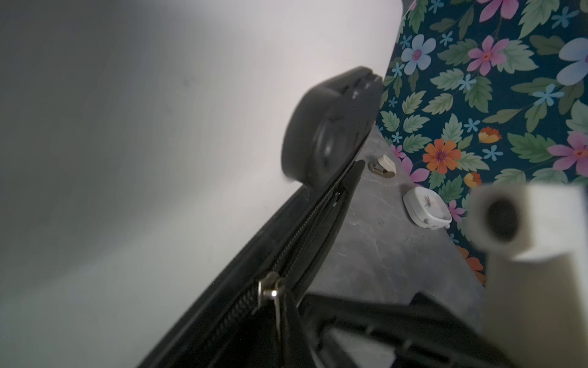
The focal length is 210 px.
I'd like the distance from the camera to the surface at 480,32. -> Roughly 440 mm
I'd like the distance from the camera to the surface at 59,206. -> Roughly 39 mm
I'd like the distance from the camera to the surface at 133,136. -> Roughly 42 mm
I'd like the distance from the camera to the surface at 92,73. -> Roughly 37 mm
I'd like the distance from the camera to the surface at 277,99. -> Roughly 62 mm
I'd like the distance from the camera to the surface at 488,129. -> Roughly 454 mm
